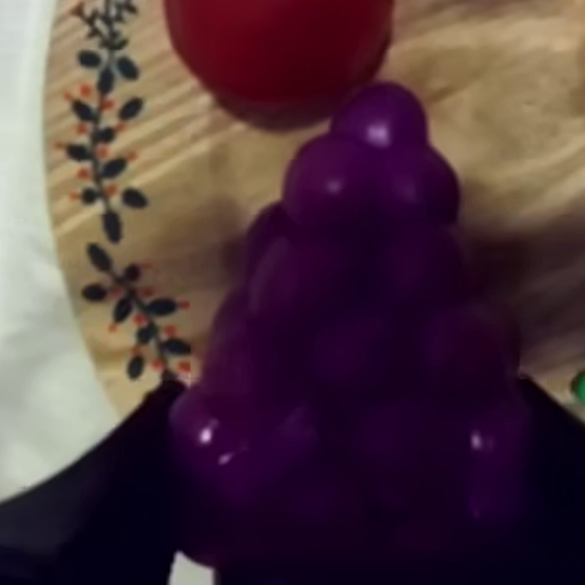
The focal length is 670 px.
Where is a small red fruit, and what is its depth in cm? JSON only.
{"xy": [280, 19], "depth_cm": 12.3}
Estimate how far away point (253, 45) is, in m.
0.13
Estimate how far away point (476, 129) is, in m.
0.16
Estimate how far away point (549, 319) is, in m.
0.16
